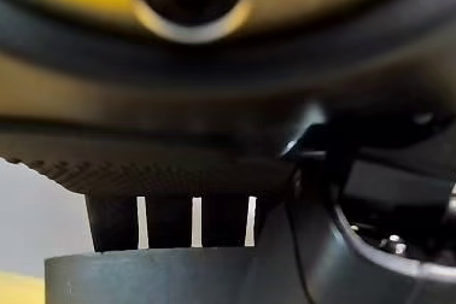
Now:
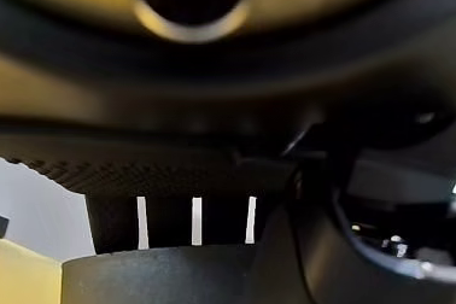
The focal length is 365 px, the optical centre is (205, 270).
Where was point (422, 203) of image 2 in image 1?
on the gripper
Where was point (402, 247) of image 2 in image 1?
on the gripper
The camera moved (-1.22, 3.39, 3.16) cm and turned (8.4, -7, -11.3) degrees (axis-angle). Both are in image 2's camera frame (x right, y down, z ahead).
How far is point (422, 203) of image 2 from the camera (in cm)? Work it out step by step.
Same point in image 1: it moves with the camera, so can't triangulate
Depth ≈ 7.0 cm
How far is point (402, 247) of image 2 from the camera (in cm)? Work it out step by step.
Same point in image 1: it moves with the camera, so can't triangulate
Depth ≈ 6.6 cm
